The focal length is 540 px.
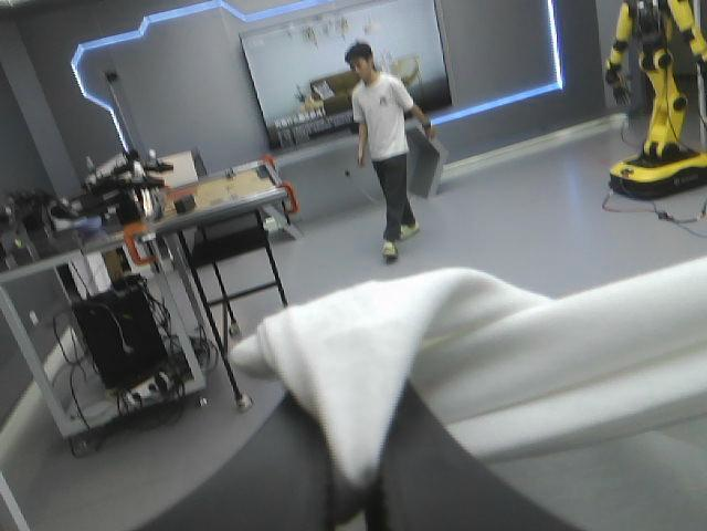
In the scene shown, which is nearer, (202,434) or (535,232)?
(202,434)

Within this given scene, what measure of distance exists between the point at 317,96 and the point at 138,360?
2898 millimetres

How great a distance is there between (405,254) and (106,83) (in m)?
3.039

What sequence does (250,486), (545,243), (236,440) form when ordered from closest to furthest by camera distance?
(250,486) → (236,440) → (545,243)

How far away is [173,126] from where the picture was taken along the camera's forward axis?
5.015m

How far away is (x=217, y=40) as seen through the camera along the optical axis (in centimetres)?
483.0

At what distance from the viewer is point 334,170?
5.423 metres

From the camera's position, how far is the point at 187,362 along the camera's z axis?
10.237 ft

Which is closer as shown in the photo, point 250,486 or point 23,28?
point 250,486

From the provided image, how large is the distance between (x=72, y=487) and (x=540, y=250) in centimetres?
300.7

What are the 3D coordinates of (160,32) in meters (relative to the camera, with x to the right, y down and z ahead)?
(-1.628, -1.779, 4.762)

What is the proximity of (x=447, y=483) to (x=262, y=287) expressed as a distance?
339.9cm

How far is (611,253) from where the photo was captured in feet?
10.943

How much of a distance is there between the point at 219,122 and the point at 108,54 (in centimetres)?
105.9

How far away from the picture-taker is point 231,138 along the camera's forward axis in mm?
5103

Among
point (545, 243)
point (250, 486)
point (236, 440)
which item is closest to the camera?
point (250, 486)

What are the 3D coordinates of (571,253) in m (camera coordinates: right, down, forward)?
(1.407, 0.098, 3.475)

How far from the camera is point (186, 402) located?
10.458 feet

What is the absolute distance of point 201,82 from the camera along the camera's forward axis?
492.4 centimetres

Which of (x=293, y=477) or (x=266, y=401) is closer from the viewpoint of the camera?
(x=293, y=477)

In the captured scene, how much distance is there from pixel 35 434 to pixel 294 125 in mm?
3152

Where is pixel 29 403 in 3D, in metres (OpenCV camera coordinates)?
(-1.971, 1.017, 3.403)

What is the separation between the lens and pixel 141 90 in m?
4.894
